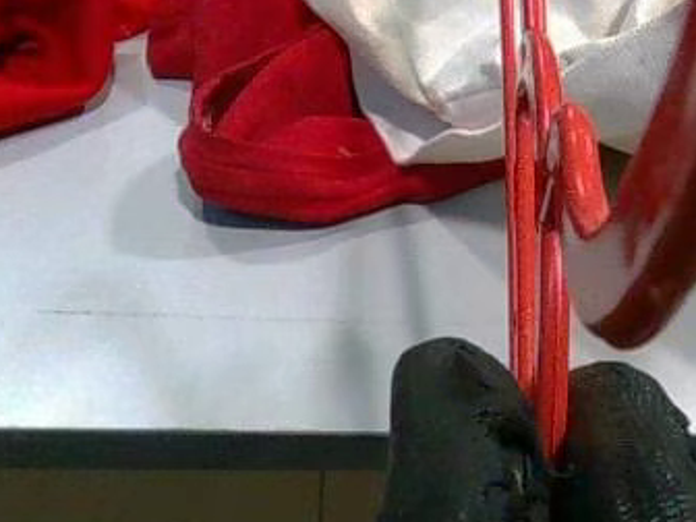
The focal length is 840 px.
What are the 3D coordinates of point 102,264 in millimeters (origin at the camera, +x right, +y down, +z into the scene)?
(-71, 1, 259)

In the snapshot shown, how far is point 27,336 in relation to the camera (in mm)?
236

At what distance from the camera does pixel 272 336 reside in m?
0.242

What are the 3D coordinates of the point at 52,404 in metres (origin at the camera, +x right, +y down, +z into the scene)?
(-0.073, 0.037, 0.220)

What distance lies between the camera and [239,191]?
10.61 inches

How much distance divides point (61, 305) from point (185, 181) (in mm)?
67

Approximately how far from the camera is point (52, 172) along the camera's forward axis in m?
0.290

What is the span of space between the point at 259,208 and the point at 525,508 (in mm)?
216

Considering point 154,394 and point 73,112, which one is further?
point 73,112

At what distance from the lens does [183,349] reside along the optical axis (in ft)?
0.777

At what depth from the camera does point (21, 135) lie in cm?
30.3

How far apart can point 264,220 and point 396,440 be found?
0.692 feet

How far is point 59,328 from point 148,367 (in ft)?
0.093

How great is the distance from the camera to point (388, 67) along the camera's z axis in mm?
303

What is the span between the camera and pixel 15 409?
0.218 m

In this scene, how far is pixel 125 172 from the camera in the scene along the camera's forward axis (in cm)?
29.3

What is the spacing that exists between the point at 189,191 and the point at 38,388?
9.0 centimetres

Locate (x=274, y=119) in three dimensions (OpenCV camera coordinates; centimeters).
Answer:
(-2.3, -4.7, 28.8)

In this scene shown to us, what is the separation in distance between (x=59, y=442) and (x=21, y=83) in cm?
14.4

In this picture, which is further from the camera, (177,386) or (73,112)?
(73,112)
